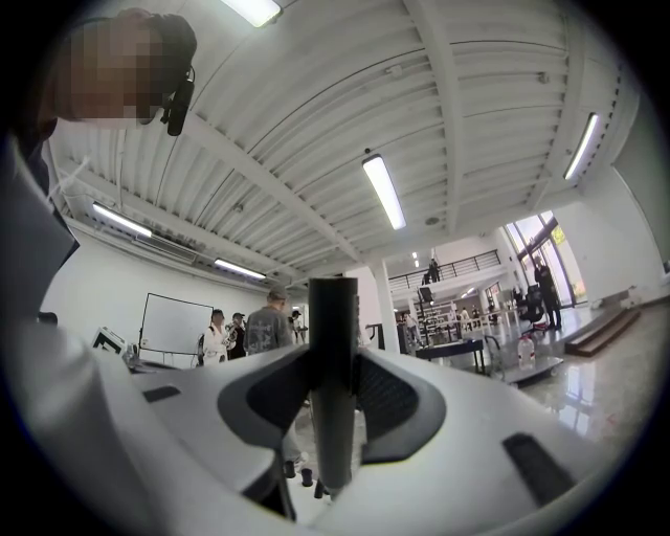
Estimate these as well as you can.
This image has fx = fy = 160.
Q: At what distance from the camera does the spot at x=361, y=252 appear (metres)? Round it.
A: 3.5 m.
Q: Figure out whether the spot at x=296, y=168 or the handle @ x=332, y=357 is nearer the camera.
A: The handle @ x=332, y=357.
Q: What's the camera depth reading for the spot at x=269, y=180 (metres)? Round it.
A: 1.5 m.
